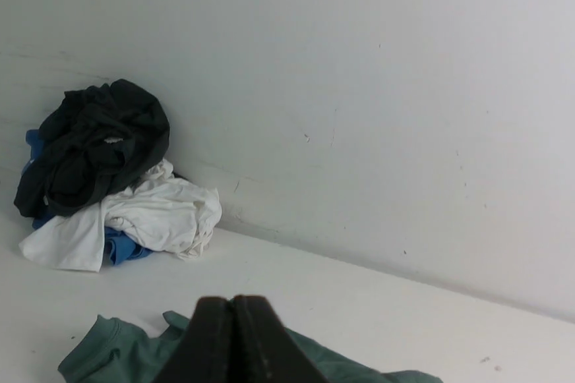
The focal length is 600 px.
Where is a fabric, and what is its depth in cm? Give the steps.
Position in the image: (103, 133)
Edges: (20, 180), (160, 106)
Apparent span = √((160 − 20)² + (180 − 106)²) = 158 px
Actual span ≈ 25.6 cm
Depth = focal length × actual span ÷ apparent span = 600 × 25.6 ÷ 158 = 97.2 cm
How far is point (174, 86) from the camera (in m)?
0.92
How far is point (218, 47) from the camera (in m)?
0.85
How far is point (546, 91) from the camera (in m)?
0.67
